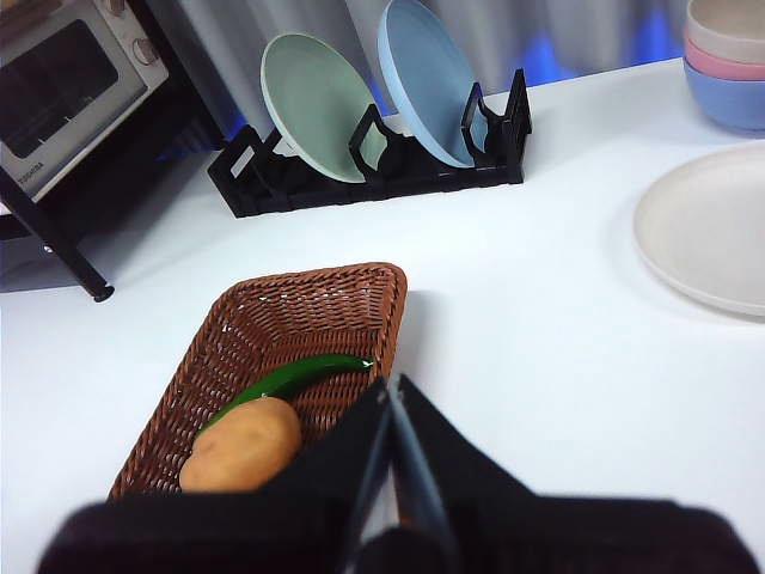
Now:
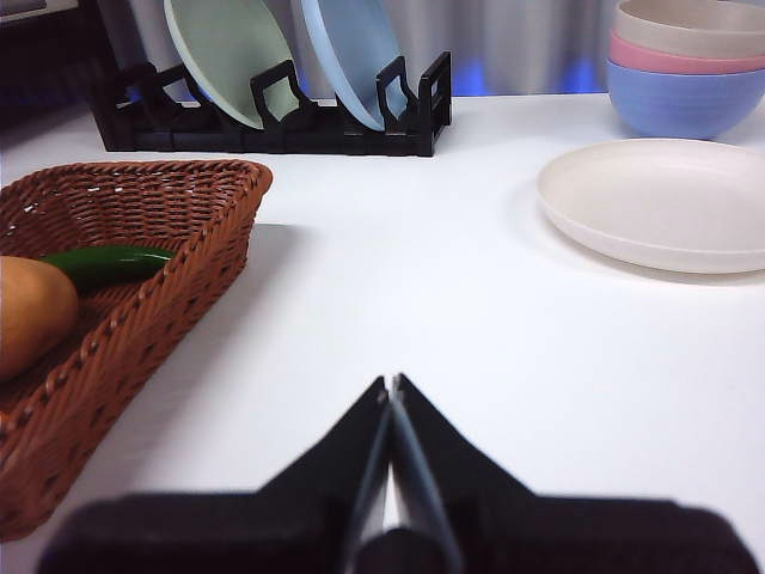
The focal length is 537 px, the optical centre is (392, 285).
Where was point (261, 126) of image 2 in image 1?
[363, 180]
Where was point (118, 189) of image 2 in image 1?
[284, 296]
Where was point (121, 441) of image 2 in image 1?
hidden
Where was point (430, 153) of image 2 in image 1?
[520, 179]
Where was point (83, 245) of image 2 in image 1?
[267, 343]
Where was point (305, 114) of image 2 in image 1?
[394, 150]
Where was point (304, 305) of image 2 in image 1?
[454, 381]
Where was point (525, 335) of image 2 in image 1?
[643, 398]
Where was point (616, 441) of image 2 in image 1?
[728, 500]
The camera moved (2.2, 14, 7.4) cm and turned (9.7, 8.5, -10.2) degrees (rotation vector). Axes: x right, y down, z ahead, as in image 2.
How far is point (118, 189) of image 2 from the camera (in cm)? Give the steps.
In image 1: (284, 296)
Lens distortion: small
Corrected for the turn = (284, 296) rotated by (-9.7, -8.5, 10.2) degrees = (187, 362)
Shift in y = 362 - 189 = 173 px
Pixels from centre = 362 - 285 = 77 px
Depth = (focal length · move down - pixels from centre · move ahead) / shift = (537 · 14 - 77 · 7.4) / 173 = (7518 - 569.8) / 173 = 6948.2 / 173 = 40.2 cm
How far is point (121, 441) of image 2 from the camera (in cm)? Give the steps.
In image 1: hidden, so can't triangulate
Depth ≈ 26.0 cm
